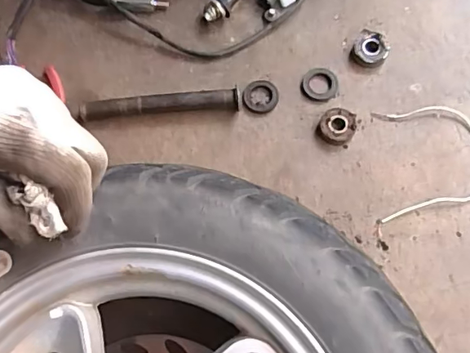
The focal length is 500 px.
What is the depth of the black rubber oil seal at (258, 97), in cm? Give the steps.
Edge pixels: (241, 97), (279, 97)
True size ≈ 3.4 cm
Apparent size = 279 - 241 = 38 px
Distance from the camera = focal length · true size / apparent size = 500 · 3.4 / 38 = 44.7 cm
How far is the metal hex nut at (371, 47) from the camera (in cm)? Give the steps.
Edge pixels: (349, 51), (389, 51)
True size ≈ 3.6 cm
Apparent size = 389 - 349 = 40 px
Distance from the camera = focal length · true size / apparent size = 500 · 3.6 / 40 = 45.0 cm
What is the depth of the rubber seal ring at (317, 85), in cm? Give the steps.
Edge pixels: (299, 85), (338, 85)
True size ≈ 3.5 cm
Apparent size = 338 - 299 = 39 px
Distance from the camera = focal length · true size / apparent size = 500 · 3.5 / 39 = 44.9 cm
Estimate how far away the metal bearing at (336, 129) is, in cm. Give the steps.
Edge pixels: (316, 127), (356, 127)
True size ≈ 3.5 cm
Apparent size = 356 - 316 = 40 px
Distance from the camera = focal length · true size / apparent size = 500 · 3.5 / 40 = 43.8 cm
